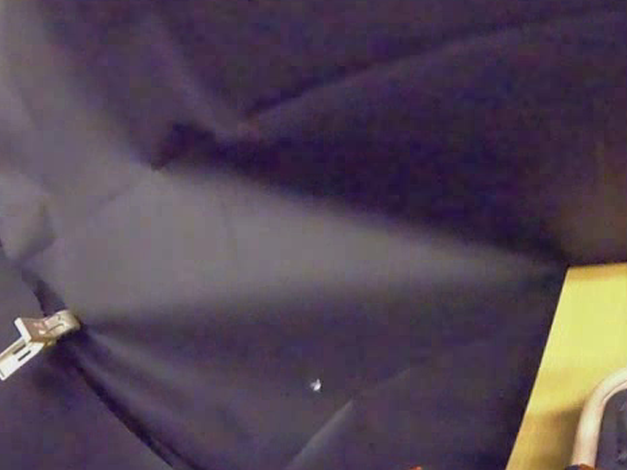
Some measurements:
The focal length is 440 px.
> Is the spot at [251, 220] nearer the camera than the spot at [393, 55], or is it the reverse?
spot at [393, 55]
> What depth would a depth sensor at the camera report for the spot at [264, 132] (cm)? Digits only.
35.6
> How far is the spot at [196, 124] located from the spot at [401, 270] (cm)? Digits only.
24.8
> Say the depth of the spot at [314, 292]. Report lengths in cm. Digits only.
41.5
> Which is farther from the spot the photo was taken from, the spot at [254, 15] or the spot at [196, 124]?
spot at [196, 124]
> Give the 3D distance separating the spot at [251, 220] and the spot at [393, 55]. Report lengths in cm. Digits only.
20.4
> The spot at [401, 270] is how far from the camera (cm)? Digits only.
40.7
> Distance, the spot at [264, 132] to the spot at [314, 292] (cm)? Digits only.
17.2
